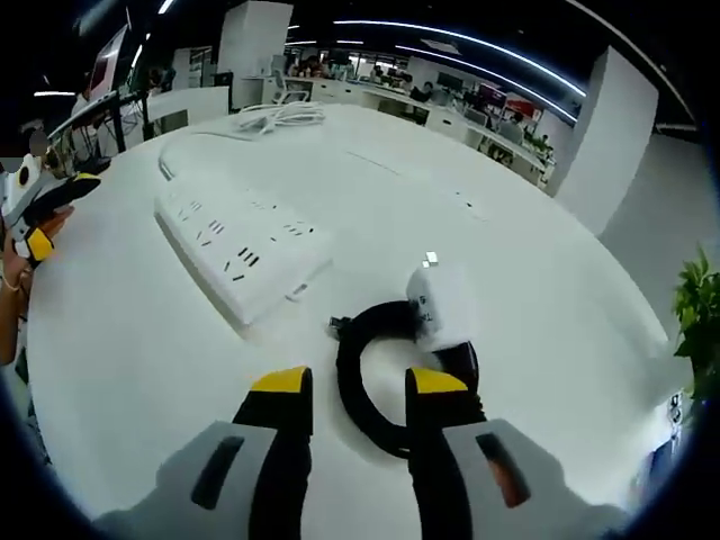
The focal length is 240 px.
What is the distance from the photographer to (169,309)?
13.2 cm

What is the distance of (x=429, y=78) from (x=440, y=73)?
0.869 ft

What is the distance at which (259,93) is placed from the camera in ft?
10.557

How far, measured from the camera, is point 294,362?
0.135m

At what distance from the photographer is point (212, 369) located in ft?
0.382

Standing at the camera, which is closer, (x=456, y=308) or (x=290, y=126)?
(x=456, y=308)

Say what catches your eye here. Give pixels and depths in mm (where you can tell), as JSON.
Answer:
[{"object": "white power strip", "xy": [242, 242], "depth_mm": 150}, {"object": "white charger", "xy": [433, 304], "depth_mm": 125}, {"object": "coiled black cable", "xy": [388, 377]}]

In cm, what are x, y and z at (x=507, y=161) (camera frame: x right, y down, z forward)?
(255.9, -182.7, 320.1)

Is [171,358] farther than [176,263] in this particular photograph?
No

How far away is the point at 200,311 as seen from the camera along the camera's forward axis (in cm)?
14.1

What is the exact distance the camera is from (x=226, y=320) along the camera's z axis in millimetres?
142

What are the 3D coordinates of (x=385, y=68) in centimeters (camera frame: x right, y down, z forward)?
(50.6, -387.4, 337.5)

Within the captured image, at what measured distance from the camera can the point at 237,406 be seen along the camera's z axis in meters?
0.106

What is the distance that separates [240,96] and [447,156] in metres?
4.541

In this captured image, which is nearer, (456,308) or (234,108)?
(456,308)

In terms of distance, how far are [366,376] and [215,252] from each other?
132 mm

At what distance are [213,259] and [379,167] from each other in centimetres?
30.7

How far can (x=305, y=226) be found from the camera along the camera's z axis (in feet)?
0.574
